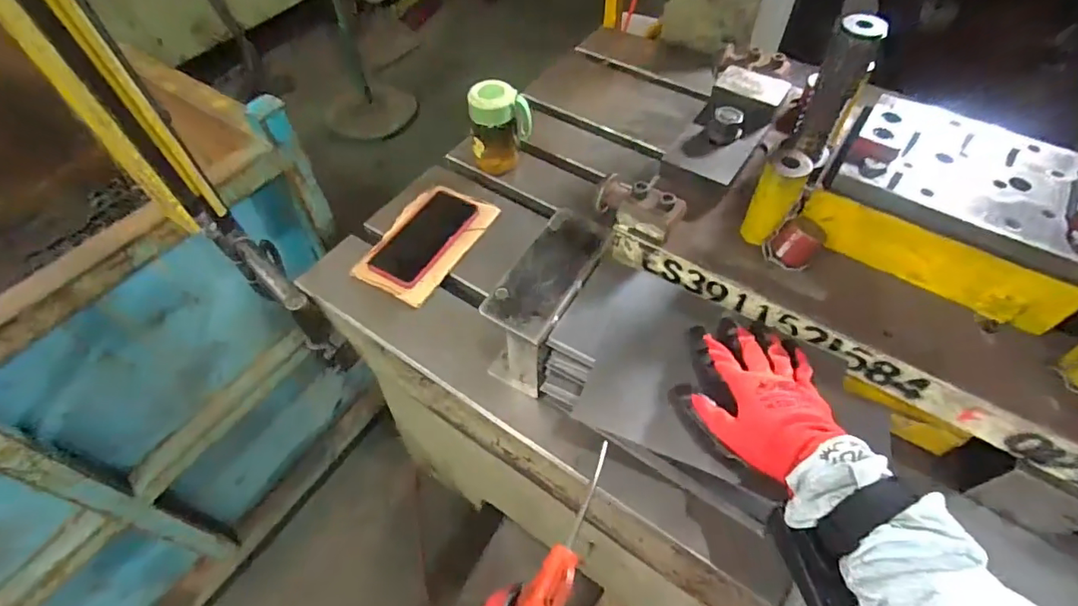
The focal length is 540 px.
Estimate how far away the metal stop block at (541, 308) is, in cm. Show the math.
Opposite edges: (571, 211), (495, 377)
Actual size ≈ 20.4 cm
Apparent size = √((571 - 495)² + (377 - 211)²) = 183 px
Distance = focal length · actual size / apparent size = 540 · 20.4 / 183 = 60.2 cm
